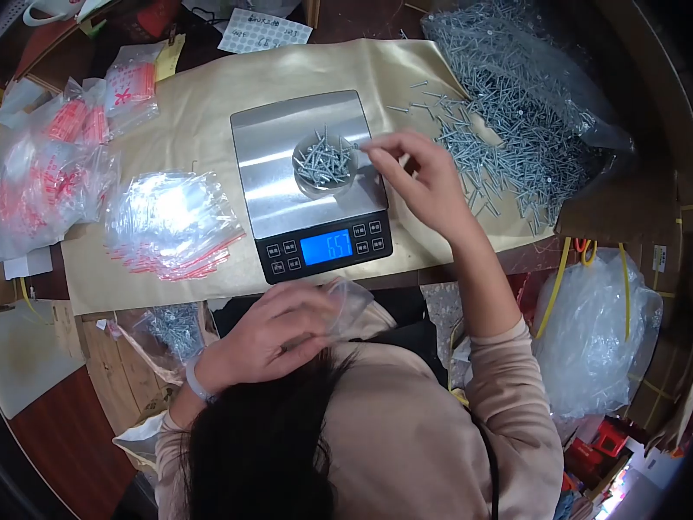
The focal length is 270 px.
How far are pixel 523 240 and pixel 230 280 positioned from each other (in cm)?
46.6

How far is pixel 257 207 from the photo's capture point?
285 millimetres

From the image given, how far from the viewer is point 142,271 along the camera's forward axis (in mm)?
292

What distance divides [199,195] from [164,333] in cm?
36.4

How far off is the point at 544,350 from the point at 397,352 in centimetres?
40.7

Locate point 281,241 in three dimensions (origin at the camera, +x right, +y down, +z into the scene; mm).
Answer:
(-76, -22, 308)

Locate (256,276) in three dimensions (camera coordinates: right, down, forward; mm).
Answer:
(-115, 22, 328)

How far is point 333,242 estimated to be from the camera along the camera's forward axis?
1.062 ft

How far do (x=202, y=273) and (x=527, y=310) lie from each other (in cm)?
74.7

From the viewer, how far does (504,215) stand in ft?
1.229

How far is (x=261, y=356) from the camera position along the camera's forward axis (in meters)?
0.200

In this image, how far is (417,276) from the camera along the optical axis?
1.197ft

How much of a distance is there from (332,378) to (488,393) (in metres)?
0.178

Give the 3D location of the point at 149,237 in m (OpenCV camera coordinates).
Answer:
(-0.262, -0.030, 0.284)

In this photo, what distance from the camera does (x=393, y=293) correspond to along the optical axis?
41.6 centimetres

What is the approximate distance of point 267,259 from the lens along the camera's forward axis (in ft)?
1.019

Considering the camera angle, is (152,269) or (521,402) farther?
(152,269)

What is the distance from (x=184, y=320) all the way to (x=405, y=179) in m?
0.512

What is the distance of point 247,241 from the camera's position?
31.8 centimetres
